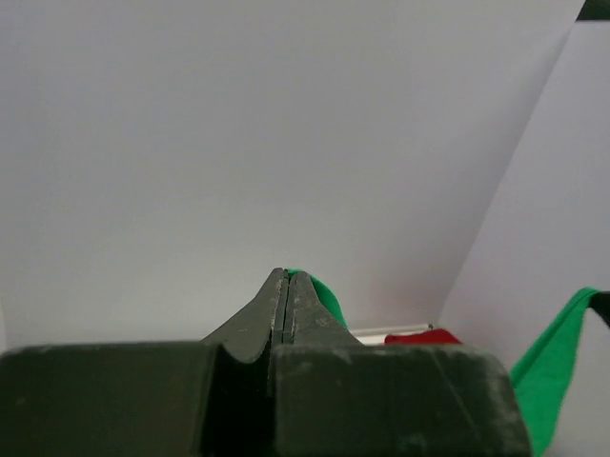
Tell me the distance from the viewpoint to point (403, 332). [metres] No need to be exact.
It's 1.20 metres away.
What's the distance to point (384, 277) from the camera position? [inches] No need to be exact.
Approximately 43 inches.
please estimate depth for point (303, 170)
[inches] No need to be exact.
32 inches from the camera.
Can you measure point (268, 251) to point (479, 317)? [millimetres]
About 673 millimetres.
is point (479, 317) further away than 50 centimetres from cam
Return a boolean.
True
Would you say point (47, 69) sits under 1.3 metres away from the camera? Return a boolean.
True
